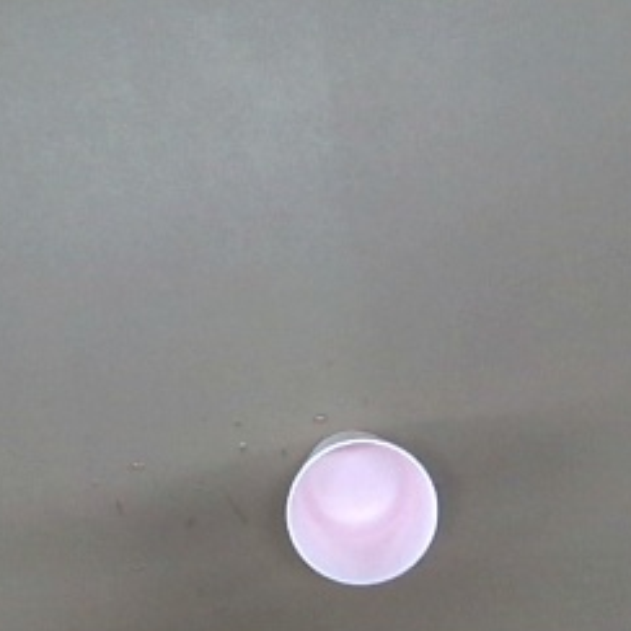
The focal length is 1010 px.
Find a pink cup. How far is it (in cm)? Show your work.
Position in the image: (360, 497)
Opposite edges: (295, 478), (427, 544)
Apparent span = √((427 − 295)² + (544 − 478)²) = 148 px
True span ≈ 8.7 cm
Distance from the camera = focal length × true span / apparent span = 1010 × 8.7 / 148 = 59.4 cm
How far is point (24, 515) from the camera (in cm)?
59.1
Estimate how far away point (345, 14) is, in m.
0.557
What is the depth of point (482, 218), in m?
0.572
